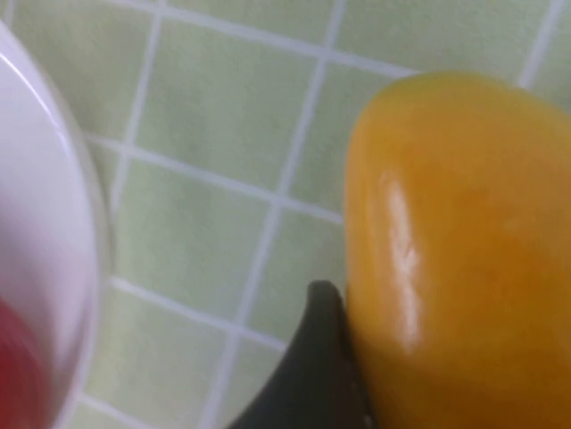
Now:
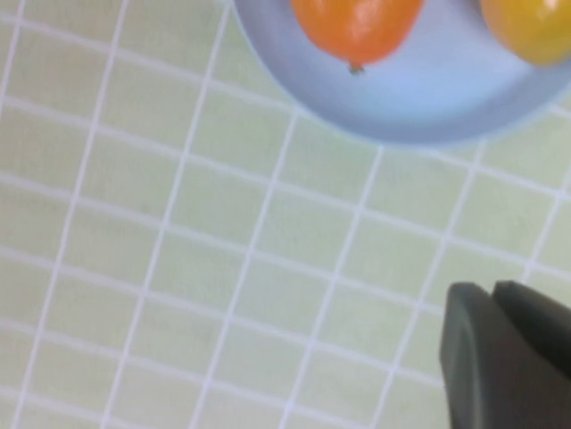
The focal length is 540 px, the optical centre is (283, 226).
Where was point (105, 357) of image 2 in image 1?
out of view
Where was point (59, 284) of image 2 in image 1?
out of view
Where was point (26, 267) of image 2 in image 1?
out of view
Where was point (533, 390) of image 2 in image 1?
on the gripper
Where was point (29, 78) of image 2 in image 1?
out of view
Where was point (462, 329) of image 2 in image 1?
on the gripper
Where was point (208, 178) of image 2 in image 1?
out of view
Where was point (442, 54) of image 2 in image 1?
out of view
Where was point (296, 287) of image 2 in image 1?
out of view
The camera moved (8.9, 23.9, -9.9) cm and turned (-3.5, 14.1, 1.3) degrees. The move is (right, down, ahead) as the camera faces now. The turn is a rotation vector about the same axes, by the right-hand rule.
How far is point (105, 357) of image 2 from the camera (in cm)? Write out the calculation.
Match in image 1: out of view, so can't triangulate
Depth ≈ 30.9 cm
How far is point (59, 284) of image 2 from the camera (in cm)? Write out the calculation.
Match in image 1: out of view, so can't triangulate
Depth ≈ 30.3 cm
